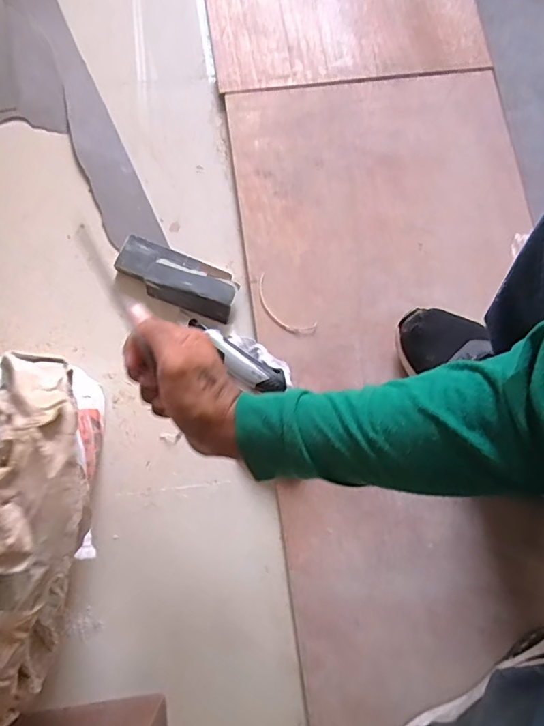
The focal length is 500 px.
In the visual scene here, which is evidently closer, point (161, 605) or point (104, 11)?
point (161, 605)

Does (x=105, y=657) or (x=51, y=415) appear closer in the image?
(x=51, y=415)

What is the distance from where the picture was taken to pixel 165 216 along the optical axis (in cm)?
70.4

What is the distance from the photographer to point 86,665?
565mm

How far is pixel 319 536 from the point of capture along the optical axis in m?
0.599

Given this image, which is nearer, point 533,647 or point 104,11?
point 533,647

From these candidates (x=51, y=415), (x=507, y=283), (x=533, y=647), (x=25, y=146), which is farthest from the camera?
(x=25, y=146)

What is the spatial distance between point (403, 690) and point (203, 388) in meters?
0.430

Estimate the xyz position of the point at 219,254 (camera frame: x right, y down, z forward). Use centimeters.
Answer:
(-7.2, -14.9, 69.1)

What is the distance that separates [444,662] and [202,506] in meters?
0.329

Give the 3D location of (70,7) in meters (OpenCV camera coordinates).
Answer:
(-0.314, -0.554, 0.782)

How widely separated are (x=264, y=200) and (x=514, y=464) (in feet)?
1.623

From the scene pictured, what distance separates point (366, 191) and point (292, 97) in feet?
0.602

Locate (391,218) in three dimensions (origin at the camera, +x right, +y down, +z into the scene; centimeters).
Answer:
(16.8, -20.3, 70.3)

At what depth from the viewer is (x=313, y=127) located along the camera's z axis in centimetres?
72.7

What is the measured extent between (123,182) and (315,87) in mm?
321

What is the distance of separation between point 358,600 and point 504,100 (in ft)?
2.411

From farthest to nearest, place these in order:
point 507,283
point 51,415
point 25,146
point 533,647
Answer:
point 25,146 > point 533,647 > point 507,283 > point 51,415

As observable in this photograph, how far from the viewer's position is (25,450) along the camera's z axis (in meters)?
0.347

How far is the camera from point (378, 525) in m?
0.609

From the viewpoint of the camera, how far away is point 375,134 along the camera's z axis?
28.59 inches

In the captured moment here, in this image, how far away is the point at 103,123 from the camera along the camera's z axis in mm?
734

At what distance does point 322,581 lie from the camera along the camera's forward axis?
0.588 m
